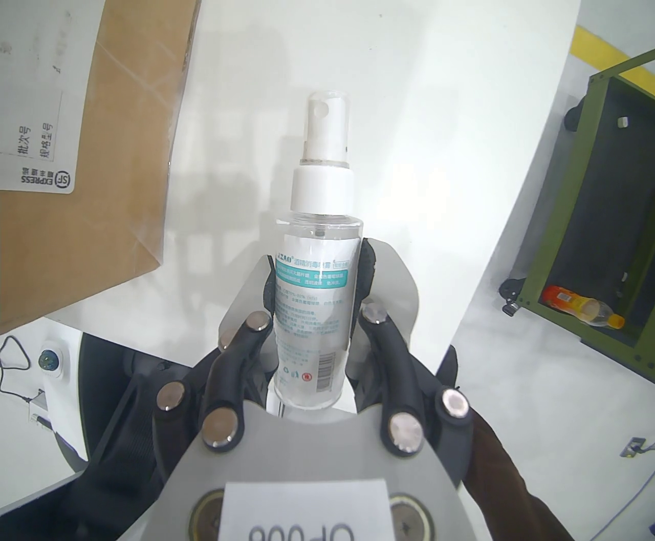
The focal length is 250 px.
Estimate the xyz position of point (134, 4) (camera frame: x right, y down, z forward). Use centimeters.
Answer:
(-8.6, -11.9, 10.1)

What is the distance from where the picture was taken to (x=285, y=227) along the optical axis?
10.8cm

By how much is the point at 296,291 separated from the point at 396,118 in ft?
0.413

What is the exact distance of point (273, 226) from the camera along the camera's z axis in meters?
0.171

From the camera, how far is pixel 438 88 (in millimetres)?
146

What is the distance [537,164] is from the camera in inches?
26.95

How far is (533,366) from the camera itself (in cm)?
82.7

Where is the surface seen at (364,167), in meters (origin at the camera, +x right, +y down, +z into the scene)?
(0.029, -0.060, 0.159)

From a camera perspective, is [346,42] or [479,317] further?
[479,317]

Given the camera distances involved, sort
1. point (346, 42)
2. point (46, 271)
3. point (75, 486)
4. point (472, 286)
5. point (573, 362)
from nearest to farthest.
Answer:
point (46, 271), point (346, 42), point (472, 286), point (75, 486), point (573, 362)

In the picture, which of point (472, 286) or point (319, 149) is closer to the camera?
point (319, 149)

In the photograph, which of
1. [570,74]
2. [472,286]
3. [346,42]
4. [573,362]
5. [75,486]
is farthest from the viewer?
[573,362]

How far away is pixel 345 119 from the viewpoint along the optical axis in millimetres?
104

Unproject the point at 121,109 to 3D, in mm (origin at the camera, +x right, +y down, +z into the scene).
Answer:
(-97, -74, 114)

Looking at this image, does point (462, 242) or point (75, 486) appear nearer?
point (462, 242)

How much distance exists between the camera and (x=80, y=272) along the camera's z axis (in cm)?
11.3

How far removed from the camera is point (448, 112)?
0.149m

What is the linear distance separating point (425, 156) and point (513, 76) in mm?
75

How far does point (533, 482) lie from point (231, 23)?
1.723 meters

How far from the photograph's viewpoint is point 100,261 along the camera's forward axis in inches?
4.88

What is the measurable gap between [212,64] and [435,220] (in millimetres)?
175

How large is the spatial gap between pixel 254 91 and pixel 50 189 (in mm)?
119

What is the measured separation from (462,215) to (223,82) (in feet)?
0.584
